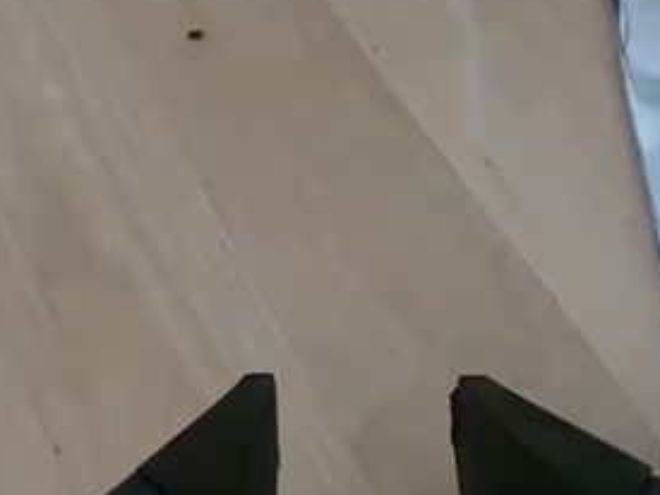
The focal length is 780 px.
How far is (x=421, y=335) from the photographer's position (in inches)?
5.84

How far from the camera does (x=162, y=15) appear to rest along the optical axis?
0.653 feet

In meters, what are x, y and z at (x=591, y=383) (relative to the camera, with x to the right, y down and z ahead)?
(0.045, 0.024, 0.136)

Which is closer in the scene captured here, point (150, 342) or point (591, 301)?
point (591, 301)

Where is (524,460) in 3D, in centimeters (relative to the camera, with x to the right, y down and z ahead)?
(2.0, 2.2, 8.0)

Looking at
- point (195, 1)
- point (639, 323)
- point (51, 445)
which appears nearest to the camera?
point (639, 323)

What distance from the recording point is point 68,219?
186mm

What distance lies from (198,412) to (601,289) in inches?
3.21

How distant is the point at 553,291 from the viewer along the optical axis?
0.143m

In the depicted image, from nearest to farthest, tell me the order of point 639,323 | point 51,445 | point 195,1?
point 639,323 < point 51,445 < point 195,1

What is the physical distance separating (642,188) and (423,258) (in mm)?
42

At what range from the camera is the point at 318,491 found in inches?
5.66

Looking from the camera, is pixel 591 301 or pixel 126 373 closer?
pixel 591 301

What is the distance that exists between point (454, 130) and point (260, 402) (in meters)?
0.088

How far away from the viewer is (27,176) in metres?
0.195

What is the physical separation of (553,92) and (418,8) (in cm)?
3.7

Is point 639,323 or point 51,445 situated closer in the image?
point 639,323

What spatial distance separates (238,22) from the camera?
7.48 inches

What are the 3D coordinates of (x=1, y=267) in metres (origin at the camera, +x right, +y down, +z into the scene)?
(-0.081, 0.005, 0.187)

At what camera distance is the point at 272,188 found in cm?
17.0

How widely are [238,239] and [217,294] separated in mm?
13

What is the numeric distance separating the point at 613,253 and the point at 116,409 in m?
0.105

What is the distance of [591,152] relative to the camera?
15.1cm
